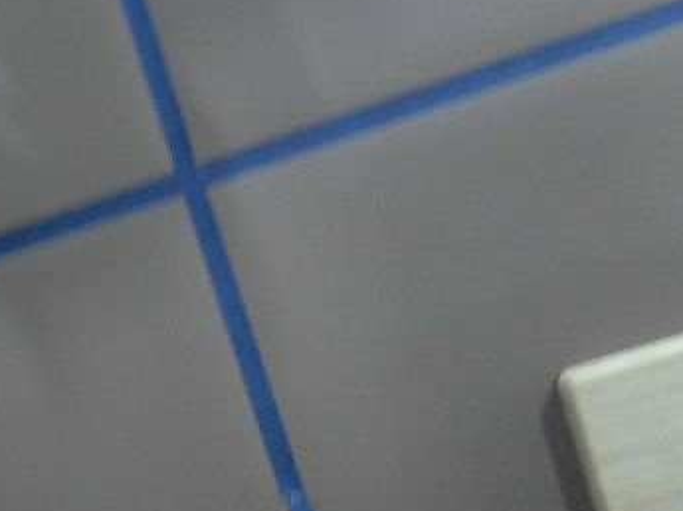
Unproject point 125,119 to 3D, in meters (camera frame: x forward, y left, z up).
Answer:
(0.358, 0.085, 0.054)

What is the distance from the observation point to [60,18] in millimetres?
356

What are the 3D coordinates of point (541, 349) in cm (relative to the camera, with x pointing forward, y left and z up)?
(36.6, -7.6, -3.6)

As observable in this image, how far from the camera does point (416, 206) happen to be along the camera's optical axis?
36.3cm

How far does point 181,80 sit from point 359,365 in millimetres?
132

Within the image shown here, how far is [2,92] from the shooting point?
0.355 meters

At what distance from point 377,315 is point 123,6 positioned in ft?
0.516

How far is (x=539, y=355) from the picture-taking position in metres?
0.366

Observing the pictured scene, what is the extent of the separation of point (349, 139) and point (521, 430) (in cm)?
13.1

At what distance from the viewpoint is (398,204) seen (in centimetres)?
36.3

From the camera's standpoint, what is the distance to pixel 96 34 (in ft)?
1.170

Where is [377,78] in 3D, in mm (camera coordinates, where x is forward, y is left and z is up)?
(362, -13, 69)

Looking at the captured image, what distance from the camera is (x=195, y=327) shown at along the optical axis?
36.0 centimetres

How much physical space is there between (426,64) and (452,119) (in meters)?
0.024

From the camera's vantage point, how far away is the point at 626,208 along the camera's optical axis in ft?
1.201

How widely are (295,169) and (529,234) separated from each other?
0.305ft

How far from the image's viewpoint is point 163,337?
360 mm

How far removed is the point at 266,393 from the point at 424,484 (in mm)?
71
